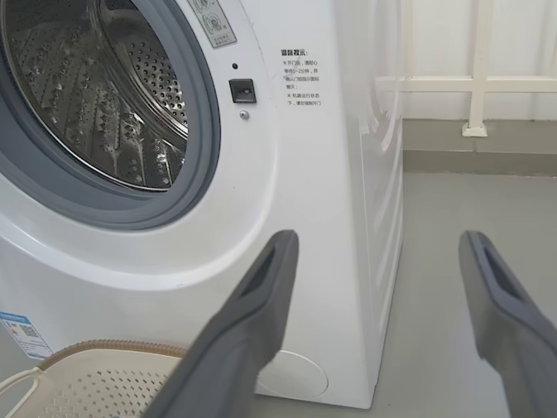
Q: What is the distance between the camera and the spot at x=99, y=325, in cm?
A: About 61.2cm
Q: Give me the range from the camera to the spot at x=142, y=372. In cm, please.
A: About 58.8cm
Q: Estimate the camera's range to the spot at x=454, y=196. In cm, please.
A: About 96.7cm
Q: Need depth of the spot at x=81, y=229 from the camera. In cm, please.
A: About 54.1cm
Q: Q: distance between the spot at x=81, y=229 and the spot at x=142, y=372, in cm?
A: About 19.9cm
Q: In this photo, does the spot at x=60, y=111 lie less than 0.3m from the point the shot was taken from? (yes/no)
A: No
